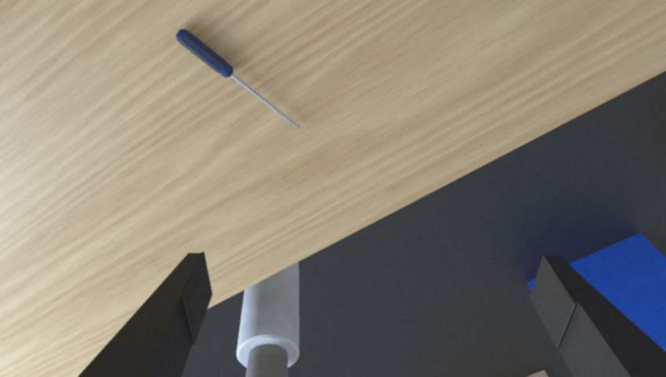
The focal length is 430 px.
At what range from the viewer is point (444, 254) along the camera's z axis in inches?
67.91

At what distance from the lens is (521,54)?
40.8 cm

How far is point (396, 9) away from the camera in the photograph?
1.236 ft

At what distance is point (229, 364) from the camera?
2.040 m

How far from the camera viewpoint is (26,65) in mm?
381

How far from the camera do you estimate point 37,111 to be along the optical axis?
1.332ft

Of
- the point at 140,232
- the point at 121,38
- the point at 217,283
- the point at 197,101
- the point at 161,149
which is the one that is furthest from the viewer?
the point at 217,283

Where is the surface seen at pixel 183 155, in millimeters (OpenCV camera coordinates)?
(-155, -35, 444)

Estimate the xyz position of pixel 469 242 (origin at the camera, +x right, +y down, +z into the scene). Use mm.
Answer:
(542, 214, 1698)

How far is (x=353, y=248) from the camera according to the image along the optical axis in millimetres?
1672

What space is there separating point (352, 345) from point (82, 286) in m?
1.667

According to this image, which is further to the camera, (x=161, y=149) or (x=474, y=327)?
(x=474, y=327)

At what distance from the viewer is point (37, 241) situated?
19.44 inches

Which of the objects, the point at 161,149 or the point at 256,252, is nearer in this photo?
the point at 161,149

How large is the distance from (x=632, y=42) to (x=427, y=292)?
1563mm

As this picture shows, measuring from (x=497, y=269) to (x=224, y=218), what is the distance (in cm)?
157.3

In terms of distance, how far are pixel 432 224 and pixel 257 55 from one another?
4.404 ft
